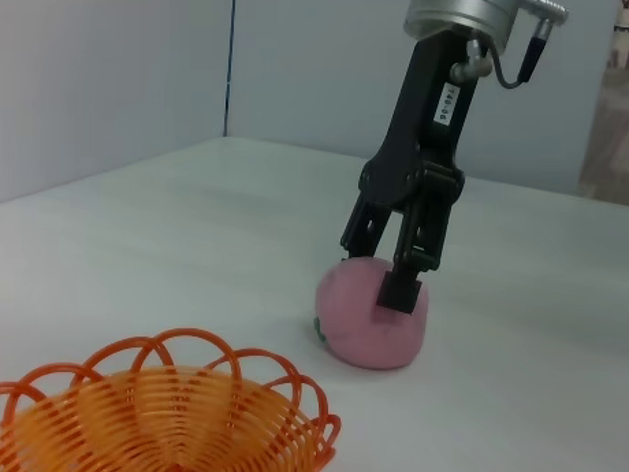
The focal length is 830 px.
Is pixel <620, 177> located more distant from the camera compared to pixel <294, 34>? Reply YES or NO.
YES
What depth would a depth sensor at the camera report for pixel <89, 174>? I need it in inches. Round it.
27
What is the depth value of pixel <156, 185>? I need it in inches. Round it.
27
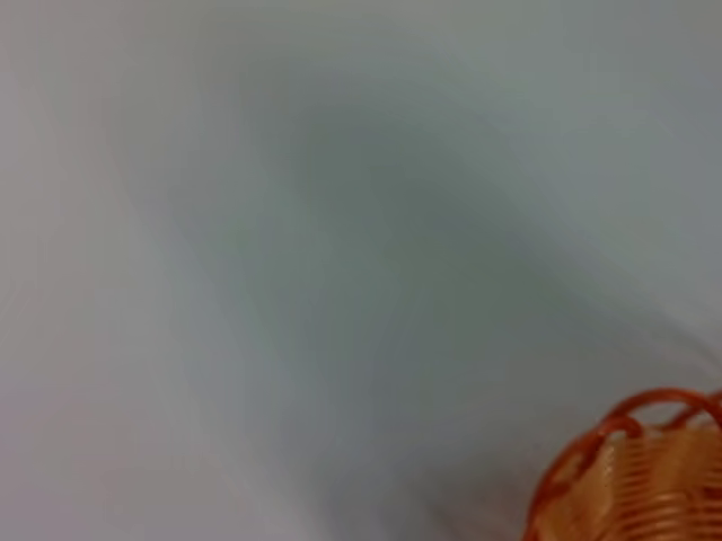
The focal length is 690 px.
Is pixel <209, 177> located more distant from the camera compared to pixel <125, 435>? Reply YES or NO.
YES
What depth would a depth sensor at the camera report for pixel <318, 203>? I need it in inches. Round it.
10
What is the depth value of pixel <555, 328>? I need it in inches. Round it.
9
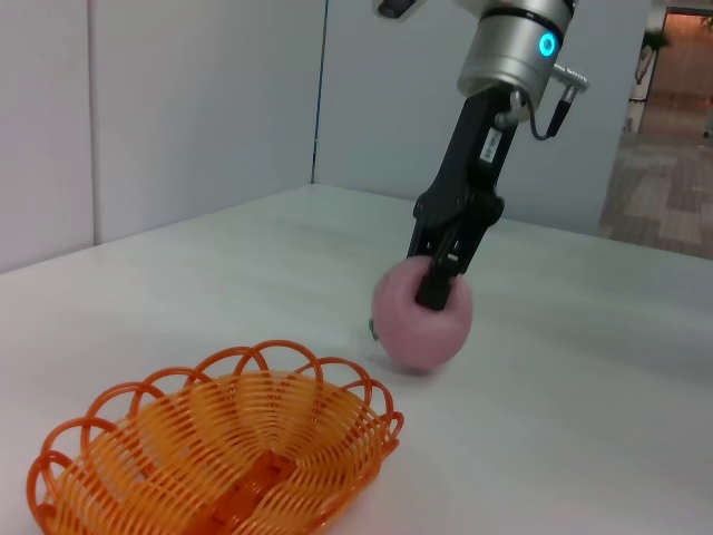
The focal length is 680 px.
Is pixel <312, 427> located more distant from the camera compared to pixel <704, 409>? Reply YES or NO.
NO
What depth would a depth sensor at the camera report for pixel <214, 424>? I need it in inches. Round it.
12
What is the depth value of pixel <518, 46>? I need it in inches. Round it.
14
